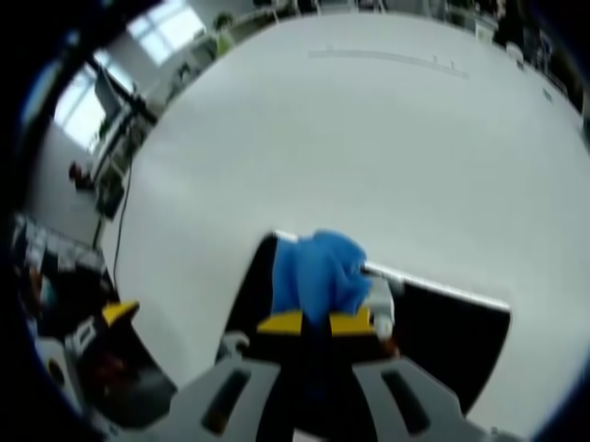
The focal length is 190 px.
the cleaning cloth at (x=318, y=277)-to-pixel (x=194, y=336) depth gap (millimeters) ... 50
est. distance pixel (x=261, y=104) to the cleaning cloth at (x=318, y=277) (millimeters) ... 258
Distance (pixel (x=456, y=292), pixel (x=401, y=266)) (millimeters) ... 51
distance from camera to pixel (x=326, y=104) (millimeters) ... 206
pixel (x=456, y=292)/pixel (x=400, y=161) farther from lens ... pixel (x=400, y=161)
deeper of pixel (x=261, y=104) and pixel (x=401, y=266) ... pixel (x=261, y=104)
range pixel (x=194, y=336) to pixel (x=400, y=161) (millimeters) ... 268
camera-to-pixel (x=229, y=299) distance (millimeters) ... 159
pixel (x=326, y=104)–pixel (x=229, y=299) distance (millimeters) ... 241
